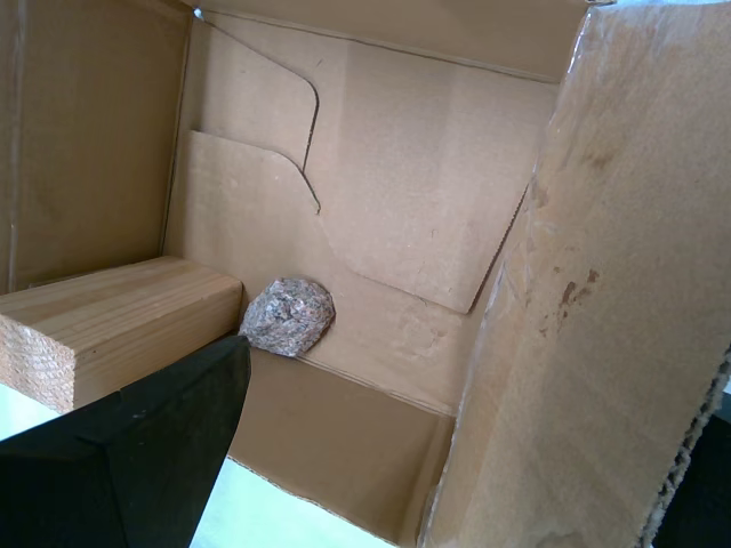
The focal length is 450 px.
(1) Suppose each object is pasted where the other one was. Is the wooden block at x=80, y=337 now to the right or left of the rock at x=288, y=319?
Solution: right
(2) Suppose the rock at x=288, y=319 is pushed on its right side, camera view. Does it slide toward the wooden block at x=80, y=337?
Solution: yes
